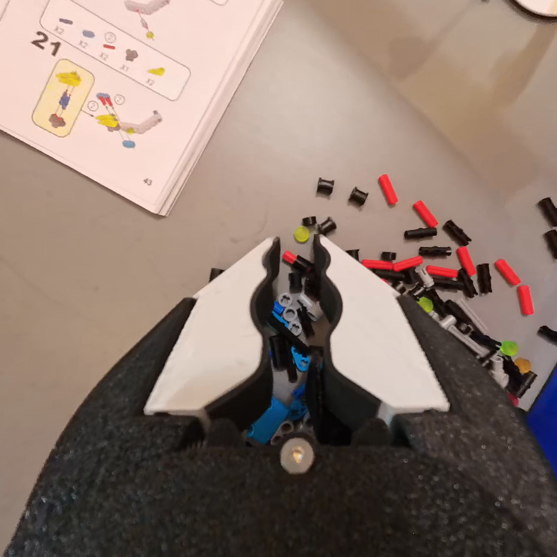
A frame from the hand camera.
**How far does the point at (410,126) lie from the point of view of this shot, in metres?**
0.147m.

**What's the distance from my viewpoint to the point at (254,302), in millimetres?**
93mm.

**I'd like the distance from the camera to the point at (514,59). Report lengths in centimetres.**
14.1cm.

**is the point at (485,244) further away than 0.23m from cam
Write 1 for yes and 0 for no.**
0

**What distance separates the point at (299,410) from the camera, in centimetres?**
15.7cm.

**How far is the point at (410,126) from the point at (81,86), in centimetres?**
16.8cm.

